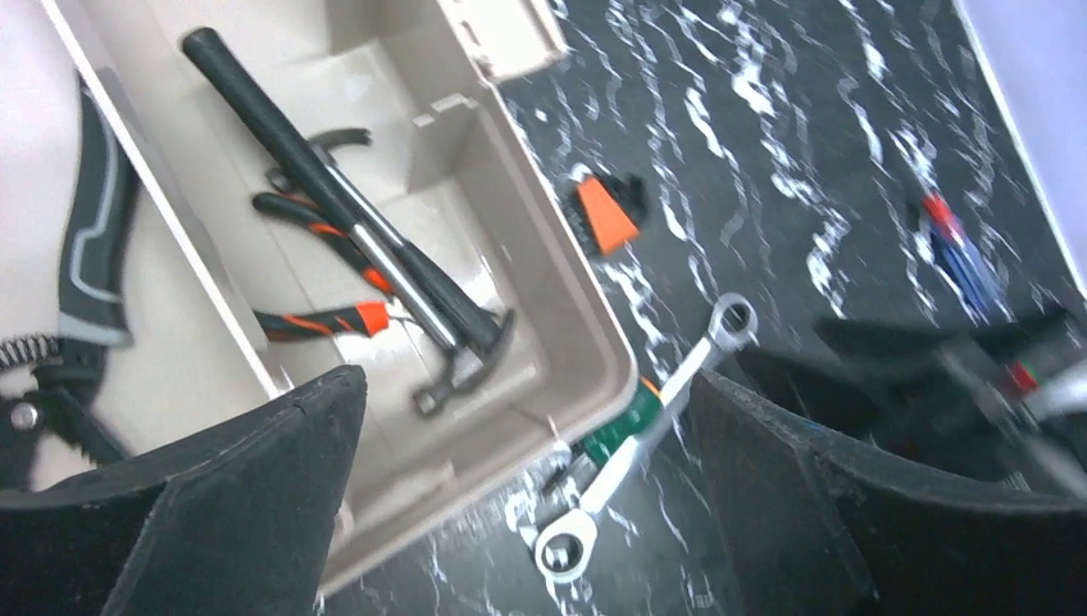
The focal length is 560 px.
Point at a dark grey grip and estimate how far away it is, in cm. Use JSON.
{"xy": [103, 202], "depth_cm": 19.5}
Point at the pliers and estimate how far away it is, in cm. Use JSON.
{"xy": [364, 317], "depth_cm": 32.8}
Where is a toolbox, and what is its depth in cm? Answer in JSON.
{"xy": [390, 67], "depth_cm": 35.7}
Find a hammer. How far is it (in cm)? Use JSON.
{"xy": [473, 340], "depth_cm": 33.5}
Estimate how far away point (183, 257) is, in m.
0.206
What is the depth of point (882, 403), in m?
0.233
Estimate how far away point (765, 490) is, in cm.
10.2
